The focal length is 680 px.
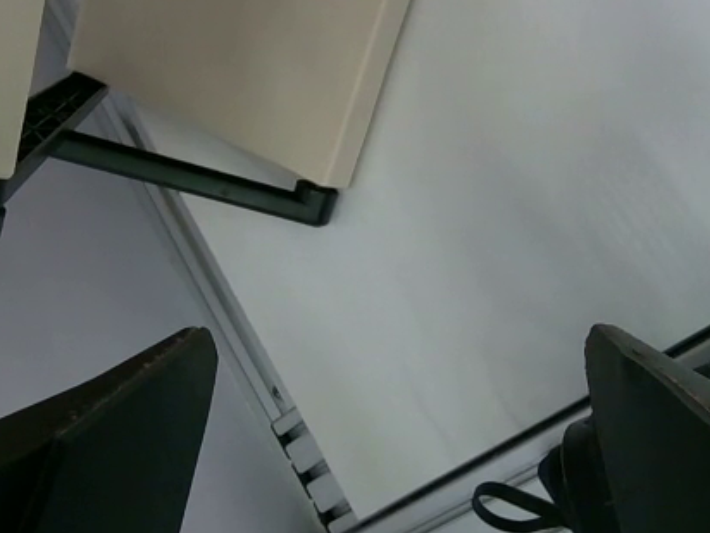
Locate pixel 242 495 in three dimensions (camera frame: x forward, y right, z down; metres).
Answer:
(0.472, -0.078, 0.159)

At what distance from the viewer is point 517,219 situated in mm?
350

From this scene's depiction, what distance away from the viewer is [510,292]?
0.356 m

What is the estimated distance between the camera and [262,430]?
48.9 cm

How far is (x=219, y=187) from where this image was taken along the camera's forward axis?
0.381 meters

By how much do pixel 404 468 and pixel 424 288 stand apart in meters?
0.110

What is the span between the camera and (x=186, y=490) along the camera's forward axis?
0.134 metres

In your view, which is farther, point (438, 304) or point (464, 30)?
point (438, 304)

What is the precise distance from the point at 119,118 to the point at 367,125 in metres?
0.231

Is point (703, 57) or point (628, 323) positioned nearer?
point (703, 57)

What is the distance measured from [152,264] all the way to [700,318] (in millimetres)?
396

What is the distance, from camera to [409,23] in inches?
14.68

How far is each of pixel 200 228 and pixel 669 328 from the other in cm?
30.7

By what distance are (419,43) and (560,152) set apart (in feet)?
0.334

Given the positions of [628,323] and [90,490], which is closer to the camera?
[90,490]

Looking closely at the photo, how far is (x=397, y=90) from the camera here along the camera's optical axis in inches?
15.00

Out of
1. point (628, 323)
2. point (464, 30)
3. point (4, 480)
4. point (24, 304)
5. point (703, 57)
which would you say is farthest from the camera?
point (24, 304)

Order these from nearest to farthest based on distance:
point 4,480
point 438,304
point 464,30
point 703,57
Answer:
1. point 4,480
2. point 703,57
3. point 464,30
4. point 438,304

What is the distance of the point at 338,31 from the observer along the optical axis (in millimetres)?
370

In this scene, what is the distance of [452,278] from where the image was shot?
1.226 ft

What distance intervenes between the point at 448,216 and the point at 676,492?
0.922 feet

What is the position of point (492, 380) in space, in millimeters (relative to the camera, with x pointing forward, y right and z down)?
(367, 75, 62)

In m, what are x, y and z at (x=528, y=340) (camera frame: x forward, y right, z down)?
(0.353, 0.092, 0.039)
